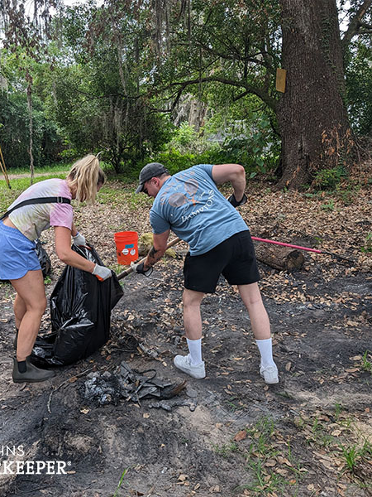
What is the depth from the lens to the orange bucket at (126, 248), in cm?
463.7
